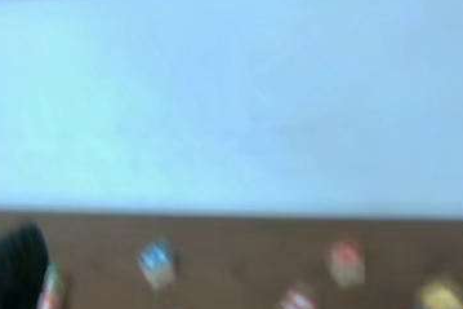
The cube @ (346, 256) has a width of 0.04 m.
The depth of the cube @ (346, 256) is 0.51 m.
